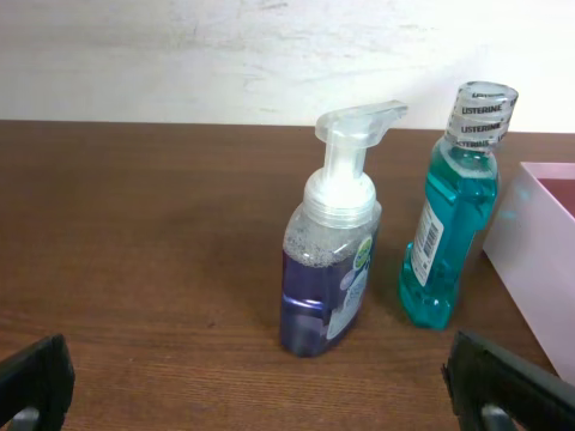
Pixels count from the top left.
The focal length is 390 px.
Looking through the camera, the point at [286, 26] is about 21.3 inches away.
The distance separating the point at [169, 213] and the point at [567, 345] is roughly 14.1 inches.
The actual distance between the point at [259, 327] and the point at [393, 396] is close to 4.1 inches.
